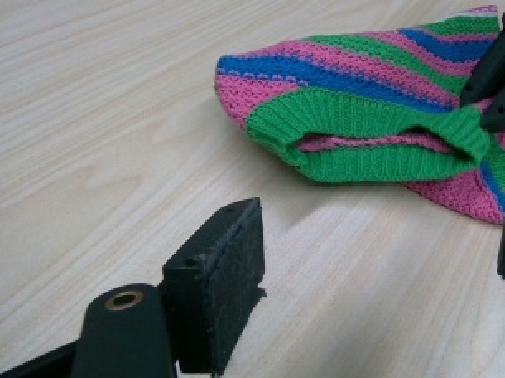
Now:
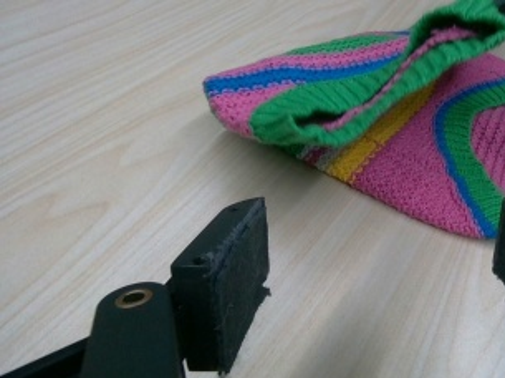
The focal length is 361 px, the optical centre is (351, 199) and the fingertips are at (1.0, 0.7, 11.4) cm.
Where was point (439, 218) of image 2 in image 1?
[464, 203]
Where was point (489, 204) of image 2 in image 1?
out of view
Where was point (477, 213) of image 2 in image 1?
[502, 199]
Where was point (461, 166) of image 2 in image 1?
[485, 153]
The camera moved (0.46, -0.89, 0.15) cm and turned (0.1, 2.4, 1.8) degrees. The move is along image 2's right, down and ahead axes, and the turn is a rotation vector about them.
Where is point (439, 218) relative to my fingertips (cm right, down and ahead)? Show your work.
In image 1: (464, 203)
Lens distortion: small
Corrected for the turn = (464, 203) rotated by (-0.1, -2.4, -1.8) degrees = (448, 200)
Parallax in y = 200 − 218 = -18 px
Pixels from centre = 200 − 199 = 1 px
Depth = (focal length × move down − pixels from centre × move ahead) ÷ parallax = (361 × (-0.89) − 1 × 0.15) ÷ (-18) = (-321.29 − 0.15) ÷ (-18) = -321.44 ÷ (-18) = 17.9 cm
Right of the camera = (x − centre x) × depth ÷ focal length = (439 − 351) × 17.9 ÷ 361 = 4.4 cm
Down from the camera = (y − centre y) × depth ÷ focal length = (218 − 199) × 17.9 ÷ 361 = 0.9 cm
Offset = (right, down, depth) − fingertips = (4.4, 0.9, 17.9) − (1.0, 0.7, 11.4) = (3.4, 0.2, 6.5) cm
Between the fingers? no
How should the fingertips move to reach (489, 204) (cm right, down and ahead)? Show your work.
In image 1: out of view, so can't triangulate
Depth ≈ 18.5 cm
Right of the camera = (x − centre x) × depth ÷ focal length = (489 − 351) × 18.5 ÷ 361 = 7.1 cm
Down from the camera = (y − centre y) × depth ÷ focal length = (204 − 199) × 18.5 ÷ 361 = 0.3 cm
Offset = (right, down, depth) − fingertips = (7.1, 0.3, 18.5) − (1.0, 0.7, 11.4) = (6.1, -0.4, 7.1) cm
Between the fingers? no
